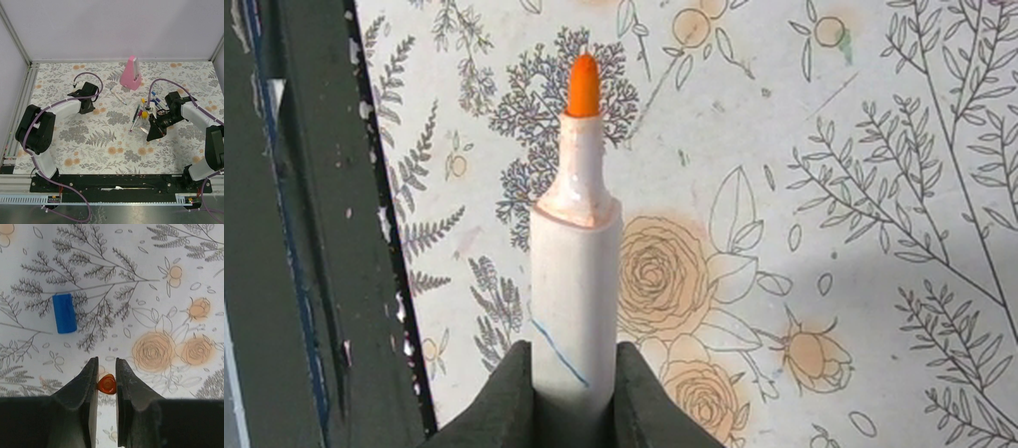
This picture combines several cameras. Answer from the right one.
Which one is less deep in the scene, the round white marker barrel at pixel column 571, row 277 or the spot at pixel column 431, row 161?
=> The round white marker barrel at pixel column 571, row 277.
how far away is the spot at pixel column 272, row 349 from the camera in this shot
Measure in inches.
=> ~13.2 in.
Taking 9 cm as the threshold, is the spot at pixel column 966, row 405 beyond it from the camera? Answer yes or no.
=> Yes.
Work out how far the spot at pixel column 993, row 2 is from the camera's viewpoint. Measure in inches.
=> ~7.5 in.
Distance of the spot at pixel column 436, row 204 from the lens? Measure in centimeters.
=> ~28.5 cm.
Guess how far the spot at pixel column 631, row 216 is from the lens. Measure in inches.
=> ~9.5 in.
